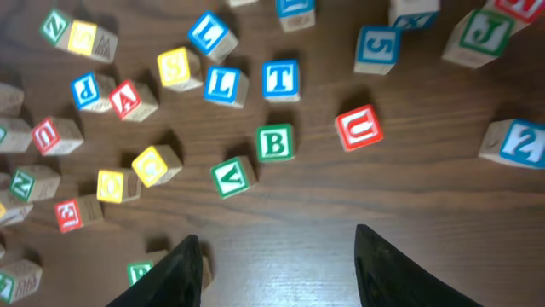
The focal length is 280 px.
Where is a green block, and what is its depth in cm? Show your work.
Position in the image: (275, 135)
Edge pixels: (273, 124), (276, 161)
Apparent span = √((276 − 273)² + (161 − 124)²) = 37 px
Actual span ≈ 3.2 cm
Depth = focal length × actual span ÷ apparent span = 280 × 3.2 ÷ 37 = 24.2 cm
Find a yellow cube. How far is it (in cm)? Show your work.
Position in the image: (157, 163)
Edge pixels: (140, 177), (173, 153)
Apparent span = √((173 − 140)² + (177 − 153)²) = 41 px
Actual span ≈ 3.9 cm
Depth = focal length × actual span ÷ apparent span = 280 × 3.9 ÷ 41 = 26.6 cm
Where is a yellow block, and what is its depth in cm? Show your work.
Position in the image: (173, 62)
Edge pixels: (170, 50), (177, 83)
Apparent span = √((177 − 170)² + (83 − 50)²) = 34 px
Actual span ≈ 3.1 cm
Depth = focal length × actual span ÷ apparent span = 280 × 3.1 ÷ 34 = 25.5 cm
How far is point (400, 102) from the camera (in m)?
0.24
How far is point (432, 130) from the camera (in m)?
0.24
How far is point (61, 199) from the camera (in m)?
0.33
